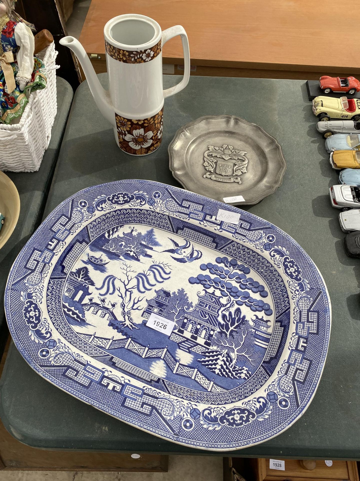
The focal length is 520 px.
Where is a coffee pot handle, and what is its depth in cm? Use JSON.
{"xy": [186, 56], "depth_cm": 81.4}
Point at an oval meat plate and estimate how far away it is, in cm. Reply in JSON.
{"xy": [173, 312], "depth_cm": 74.3}
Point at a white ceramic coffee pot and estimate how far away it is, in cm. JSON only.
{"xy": [133, 79], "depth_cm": 76.3}
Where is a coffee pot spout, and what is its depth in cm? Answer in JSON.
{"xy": [91, 79], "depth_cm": 80.0}
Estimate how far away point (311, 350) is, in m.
0.68
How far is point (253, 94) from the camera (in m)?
1.01
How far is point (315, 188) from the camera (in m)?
0.88
